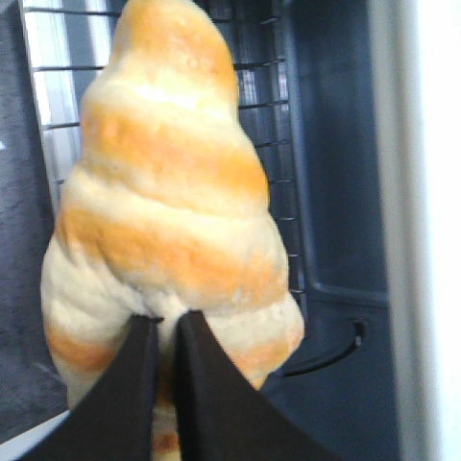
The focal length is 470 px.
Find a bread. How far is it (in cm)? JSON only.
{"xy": [165, 232], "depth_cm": 10.9}
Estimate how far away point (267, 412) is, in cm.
7.3
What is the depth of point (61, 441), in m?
0.065
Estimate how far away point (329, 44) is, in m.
0.336
